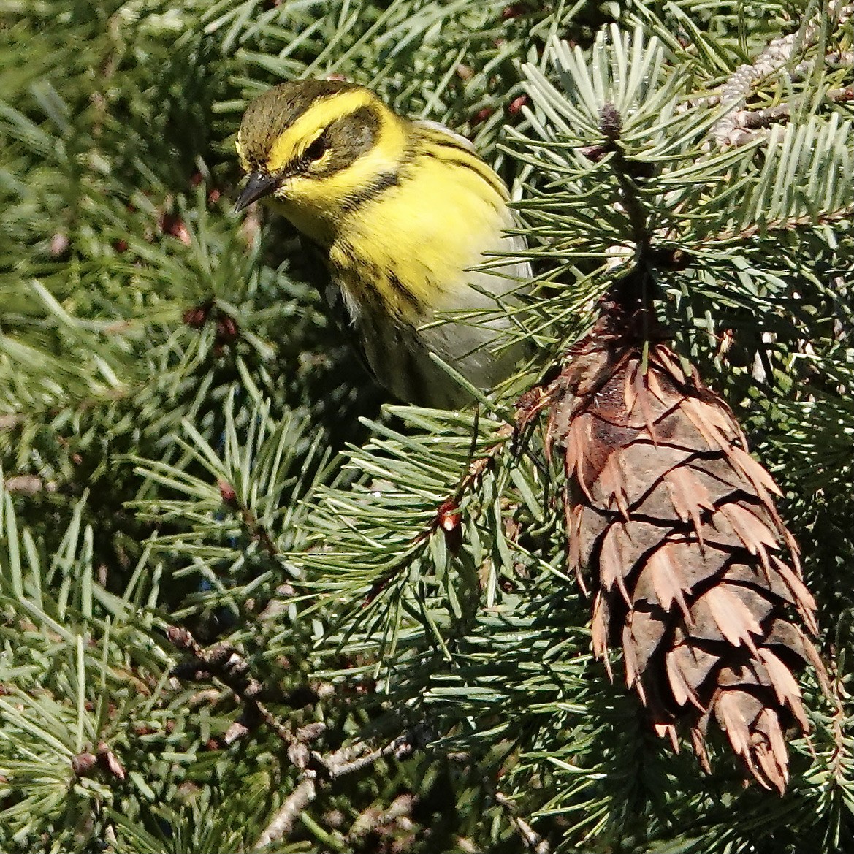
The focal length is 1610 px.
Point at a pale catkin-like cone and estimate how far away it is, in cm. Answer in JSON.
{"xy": [681, 551], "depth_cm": 20.9}
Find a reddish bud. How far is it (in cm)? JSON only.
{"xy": [450, 524], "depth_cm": 22.2}
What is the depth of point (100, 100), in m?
0.289
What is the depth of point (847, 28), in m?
0.250
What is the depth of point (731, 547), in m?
0.209
